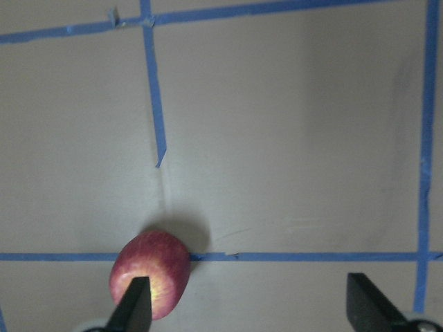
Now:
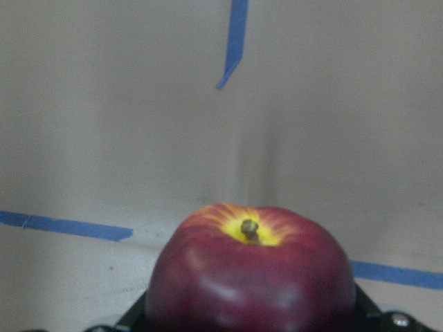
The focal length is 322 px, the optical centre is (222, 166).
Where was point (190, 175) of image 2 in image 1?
[150, 219]
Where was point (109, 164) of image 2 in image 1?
[100, 219]
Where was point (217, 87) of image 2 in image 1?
[155, 167]
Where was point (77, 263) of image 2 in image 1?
[94, 277]
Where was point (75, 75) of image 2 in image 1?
[67, 168]
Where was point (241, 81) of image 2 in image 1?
[169, 163]
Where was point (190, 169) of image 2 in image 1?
[150, 216]
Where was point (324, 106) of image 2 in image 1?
[218, 172]
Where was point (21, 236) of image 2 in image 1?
[54, 267]
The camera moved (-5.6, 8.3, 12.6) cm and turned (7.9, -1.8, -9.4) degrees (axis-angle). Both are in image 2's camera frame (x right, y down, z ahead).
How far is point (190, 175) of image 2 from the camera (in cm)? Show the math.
Match in image 1: (150, 219)
Lens distortion: small
With the camera's turn undone = (150, 219) rotated by (-7.9, 1.8, 9.4) degrees = (147, 253)
Parallax in y = 253 - 175 = 78 px
Pixels from centre = 253 - 166 = 87 px
Depth = (focal length * move down - pixels from centre * move ahead) / parallax = (322 * 8.3 - 87 * 12.6) / 78 = (2672.6 - 1096.2) / 78 = 1576.4 / 78 = 20.2 cm
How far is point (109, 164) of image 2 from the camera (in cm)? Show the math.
Match in image 1: (100, 219)
Lens distortion: small
With the camera's turn undone = (100, 219) rotated by (-7.9, 1.8, 9.4) degrees = (97, 244)
Parallax in y = 244 - 164 = 80 px
Pixels from centre = 244 - 166 = 78 px
Depth = (focal length * move down - pixels from centre * move ahead) / parallax = (322 * 8.3 - 78 * 12.6) / 80 = (2672.6 - 982.8) / 80 = 1689.8 / 80 = 21.1 cm
